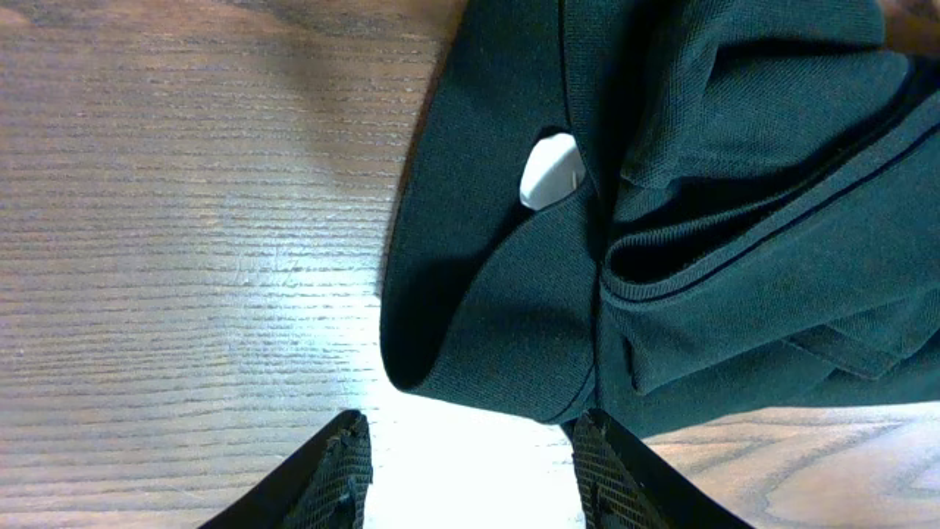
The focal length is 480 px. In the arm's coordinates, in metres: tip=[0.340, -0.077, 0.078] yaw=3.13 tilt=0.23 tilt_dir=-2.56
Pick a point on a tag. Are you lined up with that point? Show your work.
Tag: pixel (551, 168)
Spot straight below the gripper: (427, 285)
Offset right in the image ≈ 0.044 m
Offset up in the image ≈ 0.042 m
Image right, in the arm's axes = (cos(yaw), sin(yaw)) = (cos(3.13), sin(3.13)) = (-1.000, 0.012)
Image up, in the arm's axes = (-sin(yaw), cos(yaw)) = (-0.012, -1.000)
Move = offset right · image right + offset up · image up = 0.044 · (-1.000, 0.012) + 0.042 · (-0.012, -1.000) = (-0.045, -0.041) m
Goal = tip + move = (0.340, -0.077) + (-0.045, -0.041) = (0.295, -0.118) m
Length of the move = √((-0.045)² + (-0.041)²) = 0.061 m
Lined up (within 0.02 m)? 0.061 ≥ 0.02, so no
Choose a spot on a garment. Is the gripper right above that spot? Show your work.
Garment: pixel (676, 221)
Spot straight below the gripper: (427, 285)
Offset right in the image ≈ 0.077 m
Offset up in the image ≈ 0.028 m
Image right, in the arm's axes = (cos(yaw), sin(yaw)) = (cos(3.13), sin(3.13)) = (-1.000, 0.012)
Image up, in the arm's axes = (-sin(yaw), cos(yaw)) = (-0.012, -1.000)
Move = offset right · image right + offset up · image up = 0.077 · (-1.000, 0.012) + 0.028 · (-0.012, -1.000) = (-0.077, -0.027) m
Goal = tip + move = (0.340, -0.077) + (-0.077, -0.027) = (0.263, -0.104) m
Length of the move = √((-0.077)² + (-0.027)²) = 0.082 m
Lined up (within 0.02 m)? 0.082 ≥ 0.02, so no
